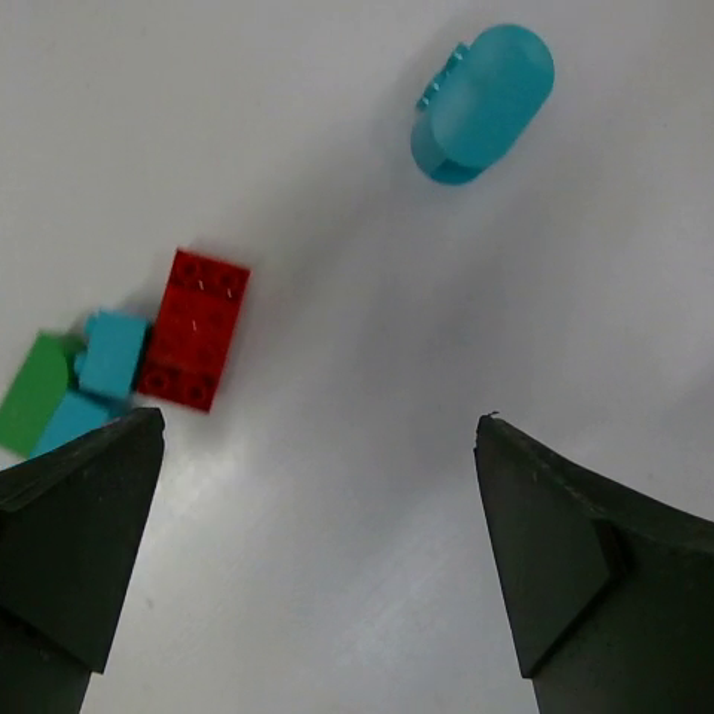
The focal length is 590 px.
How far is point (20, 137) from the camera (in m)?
0.248
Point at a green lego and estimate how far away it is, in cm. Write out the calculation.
Location: (43, 380)
Endpoints: (7, 448), (69, 335)
Apparent size = sqrt((69 - 7)^2 + (448 - 335)^2) = 129 px
Real size: about 4.9 cm
Distance = focal length * real size / apparent size = 590 * 4.9 / 129 = 22.4 cm
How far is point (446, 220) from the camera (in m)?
0.268
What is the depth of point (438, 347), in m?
0.271
